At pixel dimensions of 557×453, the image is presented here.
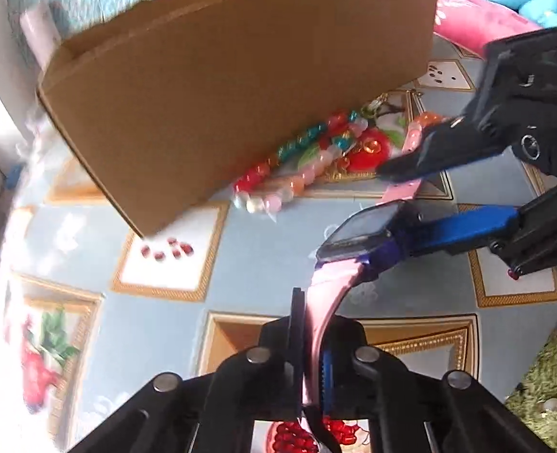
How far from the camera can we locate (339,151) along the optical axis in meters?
0.191

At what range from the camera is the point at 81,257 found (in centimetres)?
17.4

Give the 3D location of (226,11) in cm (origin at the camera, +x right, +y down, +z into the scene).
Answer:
(-2.9, -10.8, 11.9)

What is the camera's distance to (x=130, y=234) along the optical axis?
0.589 feet

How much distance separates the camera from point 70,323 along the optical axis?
14.6 centimetres

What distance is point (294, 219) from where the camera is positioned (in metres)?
0.169

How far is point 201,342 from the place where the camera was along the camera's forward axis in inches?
5.30

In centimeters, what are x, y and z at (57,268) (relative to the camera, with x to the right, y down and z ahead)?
(-16.3, 3.0, 17.1)

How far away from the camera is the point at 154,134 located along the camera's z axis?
0.138m

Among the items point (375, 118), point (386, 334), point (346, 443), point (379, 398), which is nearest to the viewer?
point (379, 398)

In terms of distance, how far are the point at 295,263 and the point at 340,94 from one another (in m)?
0.133

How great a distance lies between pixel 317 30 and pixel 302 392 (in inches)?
7.47

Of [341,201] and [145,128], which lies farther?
[341,201]

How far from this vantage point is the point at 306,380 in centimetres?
8.1

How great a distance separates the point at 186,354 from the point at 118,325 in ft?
0.156

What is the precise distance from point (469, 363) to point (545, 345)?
2.07 inches

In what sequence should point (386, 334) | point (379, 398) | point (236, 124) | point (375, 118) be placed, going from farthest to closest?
1. point (375, 118)
2. point (236, 124)
3. point (386, 334)
4. point (379, 398)

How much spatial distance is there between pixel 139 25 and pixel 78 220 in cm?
21.9

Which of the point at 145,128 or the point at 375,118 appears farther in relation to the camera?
the point at 375,118

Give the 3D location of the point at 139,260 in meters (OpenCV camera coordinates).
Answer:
(-0.086, 0.020, 0.167)

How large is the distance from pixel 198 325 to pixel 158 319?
2.4 cm

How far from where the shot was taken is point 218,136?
6.48 inches

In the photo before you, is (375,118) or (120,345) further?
(375,118)
